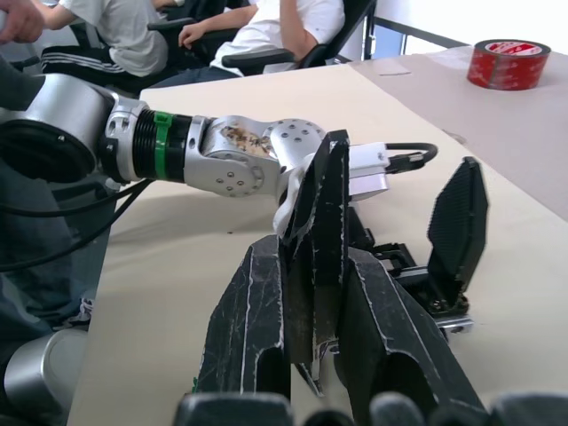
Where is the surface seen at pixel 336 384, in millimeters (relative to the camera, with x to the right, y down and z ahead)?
(30, 100, 203)

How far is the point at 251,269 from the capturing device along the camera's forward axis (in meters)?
0.07

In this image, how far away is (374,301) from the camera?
67mm

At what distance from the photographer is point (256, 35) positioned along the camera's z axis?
1.17m

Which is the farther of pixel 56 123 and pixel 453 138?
pixel 453 138

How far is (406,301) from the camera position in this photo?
2.67 inches

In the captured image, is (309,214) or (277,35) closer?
(309,214)

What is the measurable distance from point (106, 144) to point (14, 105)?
5.9 cm

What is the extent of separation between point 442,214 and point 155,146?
20.4cm

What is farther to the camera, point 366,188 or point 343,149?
point 366,188

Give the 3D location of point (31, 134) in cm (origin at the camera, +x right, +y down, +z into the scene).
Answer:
(-17.2, -5.4, 23.1)

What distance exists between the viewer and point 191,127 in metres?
0.26

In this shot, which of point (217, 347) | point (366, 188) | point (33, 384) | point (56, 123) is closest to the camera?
point (217, 347)

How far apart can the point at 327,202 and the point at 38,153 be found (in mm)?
252

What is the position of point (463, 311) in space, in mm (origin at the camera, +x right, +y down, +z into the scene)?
(84, 46, 165)

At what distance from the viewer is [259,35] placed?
1162mm

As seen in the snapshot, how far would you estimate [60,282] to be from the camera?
944 millimetres

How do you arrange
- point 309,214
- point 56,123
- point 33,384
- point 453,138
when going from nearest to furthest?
point 309,214 < point 56,123 < point 33,384 < point 453,138

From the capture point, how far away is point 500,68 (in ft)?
1.69

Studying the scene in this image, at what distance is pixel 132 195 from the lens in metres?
0.31

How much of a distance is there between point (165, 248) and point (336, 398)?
7.35 inches

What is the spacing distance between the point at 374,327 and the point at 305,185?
0.04 meters
